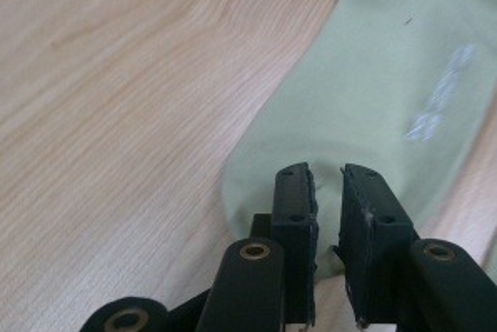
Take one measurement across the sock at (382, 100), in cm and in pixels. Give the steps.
True size ≈ 7.7 cm
Endpoints: (307, 52), (466, 154)
Size in pixels = √((466 - 307)² + (154 - 52)²) = 189 px
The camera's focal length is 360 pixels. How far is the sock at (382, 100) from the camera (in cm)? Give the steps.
Distance from the camera = focal length · true size / size in pixels = 360 · 7.7 / 189 = 14.7 cm
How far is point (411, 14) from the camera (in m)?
0.17
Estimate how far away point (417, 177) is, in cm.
13.5
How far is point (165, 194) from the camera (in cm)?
12.9
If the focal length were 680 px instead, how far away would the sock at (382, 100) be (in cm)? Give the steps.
Distance from the camera = focal length · true size / size in pixels = 680 · 7.7 / 189 = 27.7 cm
